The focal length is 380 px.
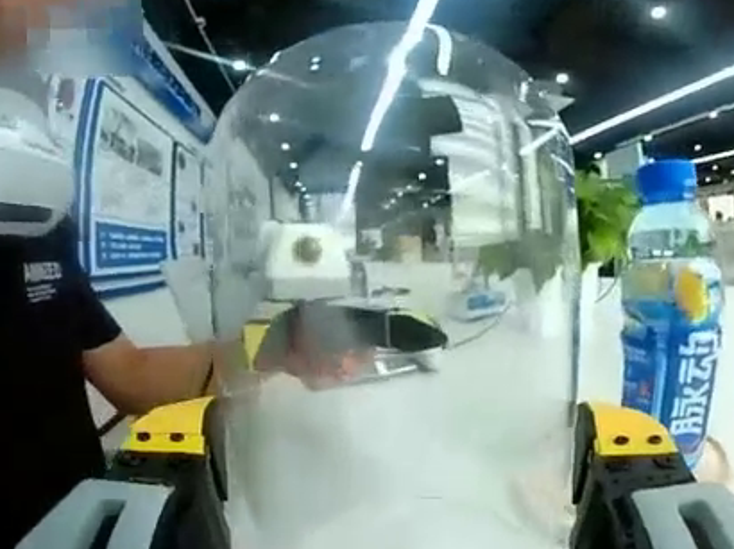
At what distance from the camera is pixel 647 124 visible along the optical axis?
3635mm

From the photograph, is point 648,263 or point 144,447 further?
point 648,263

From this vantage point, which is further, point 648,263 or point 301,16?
point 301,16

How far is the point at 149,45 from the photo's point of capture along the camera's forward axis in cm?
199.3

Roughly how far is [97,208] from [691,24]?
4.599 m

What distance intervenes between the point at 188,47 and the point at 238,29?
1.578 feet

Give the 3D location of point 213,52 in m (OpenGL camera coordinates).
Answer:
(-1.525, 2.048, -2.959)

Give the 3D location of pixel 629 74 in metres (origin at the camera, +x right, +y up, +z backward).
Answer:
(2.683, 1.985, -2.791)

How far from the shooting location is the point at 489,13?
2.432 metres

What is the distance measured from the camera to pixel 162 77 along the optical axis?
231.7 cm

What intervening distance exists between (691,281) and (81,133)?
7.123ft

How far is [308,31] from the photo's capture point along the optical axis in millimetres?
2756

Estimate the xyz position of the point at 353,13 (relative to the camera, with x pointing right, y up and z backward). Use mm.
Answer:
(-150, 2068, -2508)

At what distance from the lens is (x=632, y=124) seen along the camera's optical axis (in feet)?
12.267

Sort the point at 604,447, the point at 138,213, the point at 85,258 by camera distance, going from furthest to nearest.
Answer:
the point at 138,213
the point at 85,258
the point at 604,447

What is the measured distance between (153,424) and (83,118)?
81.95 inches

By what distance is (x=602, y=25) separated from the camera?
2.241m

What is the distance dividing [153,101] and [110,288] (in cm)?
140.7

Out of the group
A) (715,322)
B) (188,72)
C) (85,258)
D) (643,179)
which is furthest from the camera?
(188,72)

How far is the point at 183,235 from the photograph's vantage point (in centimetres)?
305.2

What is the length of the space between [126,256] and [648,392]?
2.492 m

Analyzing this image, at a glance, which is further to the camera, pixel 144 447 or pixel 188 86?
pixel 188 86

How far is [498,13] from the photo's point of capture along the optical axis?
2.422 metres
